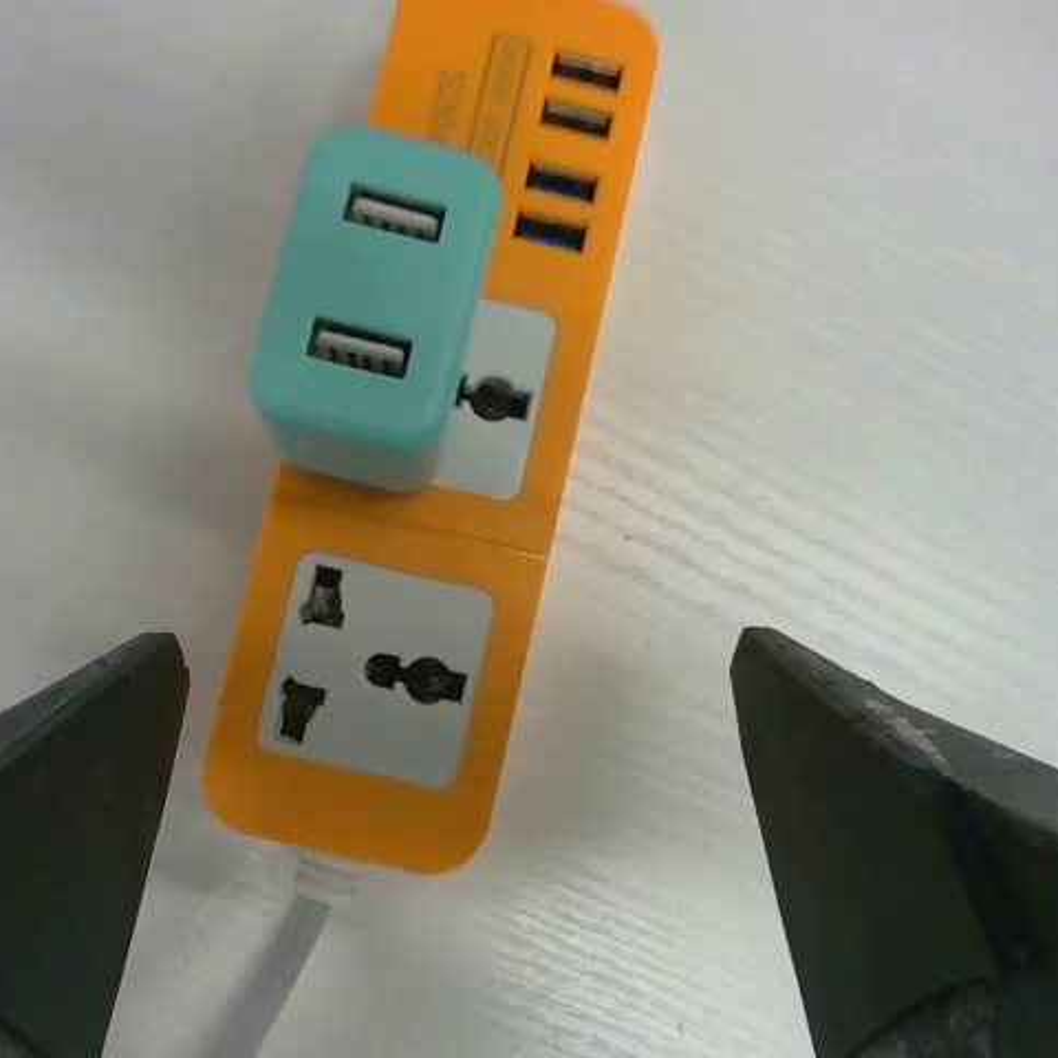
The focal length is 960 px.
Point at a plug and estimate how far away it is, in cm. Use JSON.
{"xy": [355, 375], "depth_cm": 11.8}
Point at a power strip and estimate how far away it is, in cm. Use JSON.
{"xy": [395, 578], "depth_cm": 16.0}
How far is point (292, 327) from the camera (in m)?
0.117
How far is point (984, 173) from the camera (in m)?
0.206
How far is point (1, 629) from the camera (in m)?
0.185
